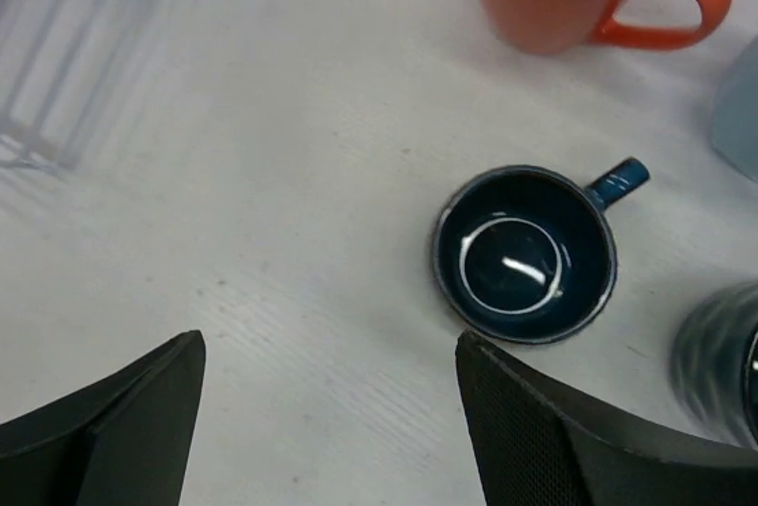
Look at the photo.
> If the navy cup at pixel (522, 259) were knocked directly away from the light blue cup at pixel (736, 109), would it slide toward the right or left edge of the picture?
Left
> If x-coordinates increased from the right edge toward the left edge, would the light blue cup at pixel (736, 109) have a higher x-coordinate than the navy cup at pixel (522, 259)?
No
> Measured horizontally, which side edge of the photo is a longer distance from the orange cup at pixel (550, 2): right or left?
Left
